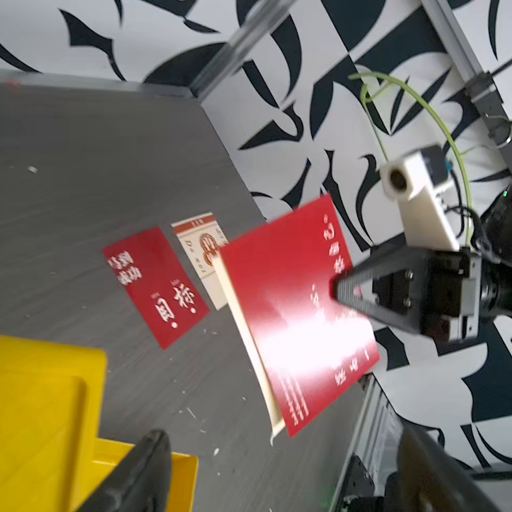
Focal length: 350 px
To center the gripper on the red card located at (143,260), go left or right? I'm going with left.
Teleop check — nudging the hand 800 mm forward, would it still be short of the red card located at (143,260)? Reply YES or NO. NO
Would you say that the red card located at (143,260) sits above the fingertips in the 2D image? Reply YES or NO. YES.
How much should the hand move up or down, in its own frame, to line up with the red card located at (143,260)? Move the gripper 136 mm down.
